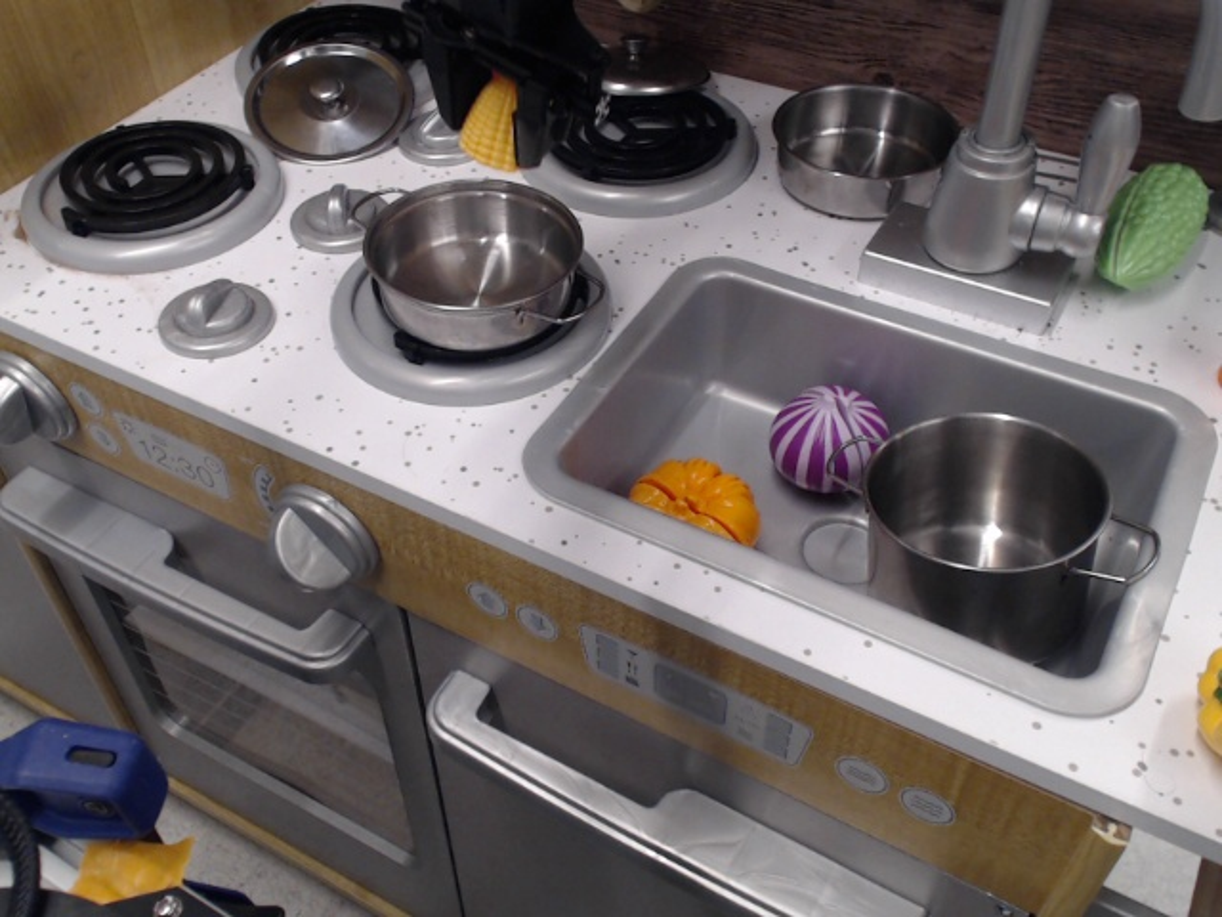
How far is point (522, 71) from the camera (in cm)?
48.4
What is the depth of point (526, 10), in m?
0.46
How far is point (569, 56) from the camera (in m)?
0.46
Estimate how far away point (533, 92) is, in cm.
47.4
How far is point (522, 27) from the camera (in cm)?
46.2
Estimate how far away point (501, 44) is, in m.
0.49
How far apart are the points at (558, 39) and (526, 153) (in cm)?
5.8
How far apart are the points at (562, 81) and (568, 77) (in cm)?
0.4
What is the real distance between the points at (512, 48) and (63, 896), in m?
0.36
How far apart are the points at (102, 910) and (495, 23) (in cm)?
34.7
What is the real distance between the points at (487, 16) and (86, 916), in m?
0.35
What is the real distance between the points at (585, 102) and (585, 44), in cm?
2.2
